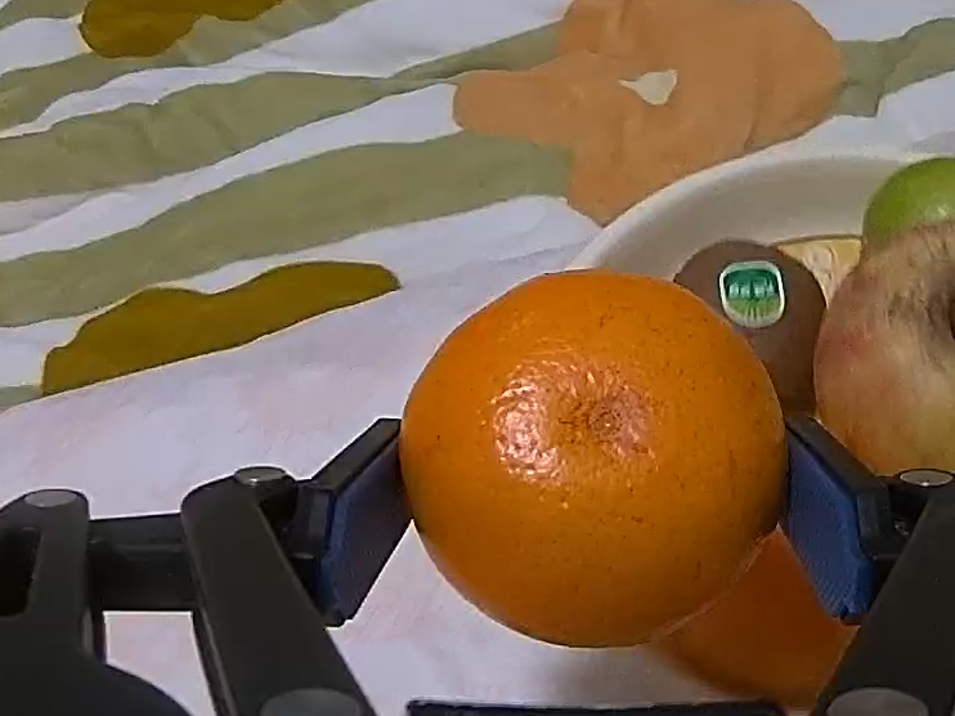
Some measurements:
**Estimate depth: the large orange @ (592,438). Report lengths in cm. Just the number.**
12.1

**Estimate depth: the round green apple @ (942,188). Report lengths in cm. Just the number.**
27.7

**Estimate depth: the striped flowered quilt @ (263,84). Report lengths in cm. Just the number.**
72.9

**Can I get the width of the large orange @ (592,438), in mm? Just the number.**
53

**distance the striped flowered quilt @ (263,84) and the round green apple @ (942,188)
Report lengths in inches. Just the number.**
23.3

